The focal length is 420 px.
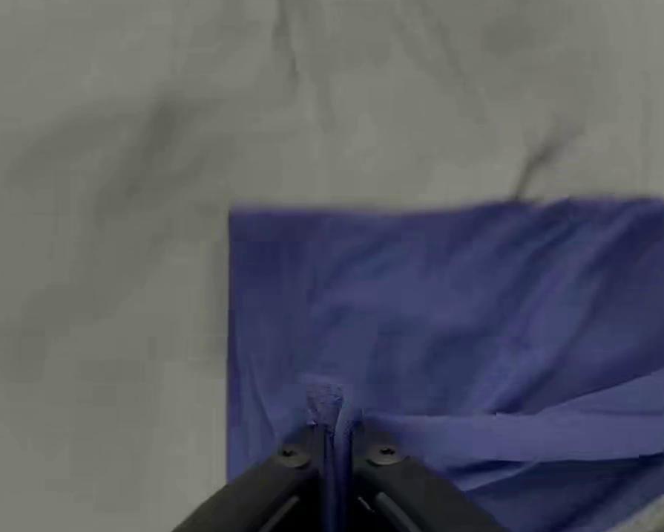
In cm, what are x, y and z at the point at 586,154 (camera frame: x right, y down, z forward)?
(18.5, -7.9, 26.3)

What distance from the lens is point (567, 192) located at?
255 millimetres

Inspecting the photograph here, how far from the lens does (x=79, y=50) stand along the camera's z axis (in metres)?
0.21

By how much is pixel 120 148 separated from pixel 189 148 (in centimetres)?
3.8

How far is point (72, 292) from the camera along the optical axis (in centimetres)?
17.5

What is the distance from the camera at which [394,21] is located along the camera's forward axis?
25.8cm

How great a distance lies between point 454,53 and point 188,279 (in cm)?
22.7

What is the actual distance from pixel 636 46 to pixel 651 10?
0.474 feet

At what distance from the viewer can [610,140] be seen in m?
0.27

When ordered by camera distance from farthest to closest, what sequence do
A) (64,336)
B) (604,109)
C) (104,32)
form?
(604,109) → (104,32) → (64,336)

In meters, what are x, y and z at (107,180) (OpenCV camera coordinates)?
(-0.114, -0.042, 0.192)

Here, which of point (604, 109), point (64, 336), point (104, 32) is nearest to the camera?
point (64, 336)

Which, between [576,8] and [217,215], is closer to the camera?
[217,215]

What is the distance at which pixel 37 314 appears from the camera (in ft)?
0.56

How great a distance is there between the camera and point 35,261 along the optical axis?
0.572 ft

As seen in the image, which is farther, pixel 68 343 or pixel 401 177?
pixel 401 177

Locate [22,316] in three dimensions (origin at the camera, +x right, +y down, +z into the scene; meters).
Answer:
(-0.153, 0.027, 0.173)

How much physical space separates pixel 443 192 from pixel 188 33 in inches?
7.21

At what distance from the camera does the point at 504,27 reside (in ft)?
0.93

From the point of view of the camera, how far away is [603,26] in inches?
12.70

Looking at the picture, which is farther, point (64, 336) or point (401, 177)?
point (401, 177)

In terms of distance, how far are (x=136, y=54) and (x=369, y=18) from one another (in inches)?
6.13
